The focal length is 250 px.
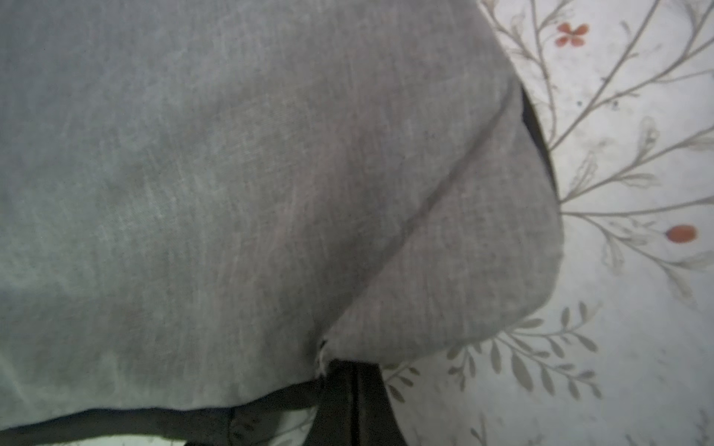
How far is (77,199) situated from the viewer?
96mm

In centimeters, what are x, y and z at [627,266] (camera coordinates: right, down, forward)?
(9.2, 1.5, 8.4)

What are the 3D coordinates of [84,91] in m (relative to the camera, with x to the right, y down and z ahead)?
(-0.102, -0.045, 0.094)

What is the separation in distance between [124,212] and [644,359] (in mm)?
184

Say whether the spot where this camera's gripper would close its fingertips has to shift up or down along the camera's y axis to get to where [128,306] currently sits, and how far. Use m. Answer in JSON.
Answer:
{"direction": "up", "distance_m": 0.020}

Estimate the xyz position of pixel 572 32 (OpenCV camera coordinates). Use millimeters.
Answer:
(90, -71, 102)

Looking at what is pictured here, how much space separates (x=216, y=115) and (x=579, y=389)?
148 millimetres

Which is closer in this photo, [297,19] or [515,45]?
[297,19]

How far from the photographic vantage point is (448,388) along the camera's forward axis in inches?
3.57

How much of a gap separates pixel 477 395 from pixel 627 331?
5.2 centimetres

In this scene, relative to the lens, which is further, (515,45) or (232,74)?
(515,45)

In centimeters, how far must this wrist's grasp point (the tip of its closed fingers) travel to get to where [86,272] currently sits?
10.8

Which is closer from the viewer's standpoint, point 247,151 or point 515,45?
point 247,151

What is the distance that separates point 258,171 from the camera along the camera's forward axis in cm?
8.6

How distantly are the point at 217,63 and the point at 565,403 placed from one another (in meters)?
0.16

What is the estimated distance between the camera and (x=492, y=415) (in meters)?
0.09

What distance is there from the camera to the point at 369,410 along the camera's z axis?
6.4 cm

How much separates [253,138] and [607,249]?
12.7cm

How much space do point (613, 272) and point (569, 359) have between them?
31mm

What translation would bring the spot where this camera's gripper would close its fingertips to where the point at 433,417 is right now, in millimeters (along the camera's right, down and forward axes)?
(28, 16, -5)

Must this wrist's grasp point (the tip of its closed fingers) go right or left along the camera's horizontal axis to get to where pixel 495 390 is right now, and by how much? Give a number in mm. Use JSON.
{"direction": "right", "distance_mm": 49}

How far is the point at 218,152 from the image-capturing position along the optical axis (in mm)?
86

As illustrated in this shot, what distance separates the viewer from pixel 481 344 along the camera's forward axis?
9.0 centimetres

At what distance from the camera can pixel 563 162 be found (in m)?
0.09

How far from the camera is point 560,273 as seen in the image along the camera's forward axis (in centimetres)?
8.8
